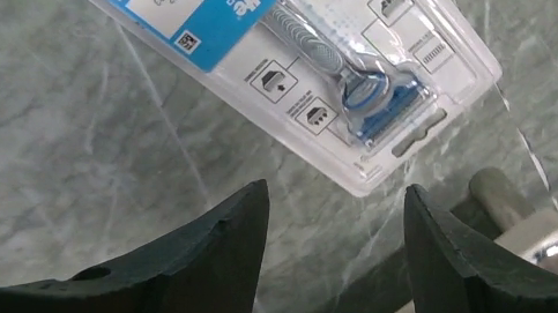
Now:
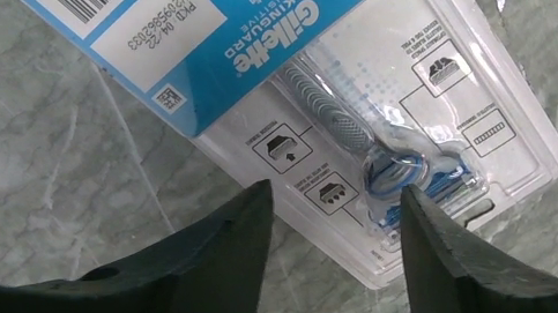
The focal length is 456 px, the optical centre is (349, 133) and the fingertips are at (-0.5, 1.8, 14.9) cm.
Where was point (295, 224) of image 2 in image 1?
[290, 145]
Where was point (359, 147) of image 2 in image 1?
[335, 68]
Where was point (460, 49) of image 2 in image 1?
out of view
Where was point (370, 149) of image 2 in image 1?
[343, 71]
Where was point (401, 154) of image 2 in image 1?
[367, 71]
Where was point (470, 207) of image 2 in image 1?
[428, 115]
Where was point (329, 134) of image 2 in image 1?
[311, 60]
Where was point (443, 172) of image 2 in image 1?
[401, 86]
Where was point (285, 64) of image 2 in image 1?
[272, 6]
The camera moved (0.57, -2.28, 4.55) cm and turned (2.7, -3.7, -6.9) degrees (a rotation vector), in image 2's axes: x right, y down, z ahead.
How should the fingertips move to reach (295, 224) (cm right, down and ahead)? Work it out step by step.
Same point in image 1: (290, 145)
Lens distortion: small
With the camera's turn undone = (290, 145) rotated by (-2.7, 3.7, 6.9) degrees = (317, 161)
Shift in y = 161 - 224 = -63 px
Pixels from centre = 161 - 133 = 28 px
Depth = (focal length * move down - pixels from centre * move ahead) / shift = (456 * (-2.28) - 28 * 4.55) / (-63) = (-1039.68 - 127.4) / (-63) = -1167.08 / (-63) = 18.5 cm
Right of the camera = (x - centre x) * depth / focal length = (295 - 349) * 18.5 / 456 = -2.2 cm
Down from the camera = (y - centre y) * depth / focal length = (224 - 133) * 18.5 / 456 = 3.7 cm
From the fingertips = (right, down, depth) - fingertips = (-2.2, 3.7, 18.5) - (-0.5, 1.8, 14.9) = (-1.7, 1.9, 3.6) cm
Would closing now pinch that exact spot? no
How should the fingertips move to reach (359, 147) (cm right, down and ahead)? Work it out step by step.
Same point in image 1: (335, 68)
Lens distortion: small
With the camera's turn undone = (335, 68) rotated by (-2.7, 3.7, 6.9) degrees = (371, 90)
Shift in y = 90 - 147 = -57 px
Pixels from centre = 90 - 133 = -43 px
Depth = (focal length * move down - pixels from centre * move ahead) / shift = (456 * (-2.28) - (-43) * 4.55) / (-57) = (-1039.68 - (-195.65)) / (-57) = -844.03 / (-57) = 14.8 cm
Right of the camera = (x - centre x) * depth / focal length = (359 - 349) * 14.8 / 456 = 0.3 cm
Down from the camera = (y - centre y) * depth / focal length = (147 - 133) * 14.8 / 456 = 0.5 cm
From the fingertips = (right, down, depth) - fingertips = (0.3, 0.5, 14.8) - (-0.5, 1.8, 14.9) = (0.8, -1.3, -0.1) cm
Would closing now pinch that exact spot? maybe
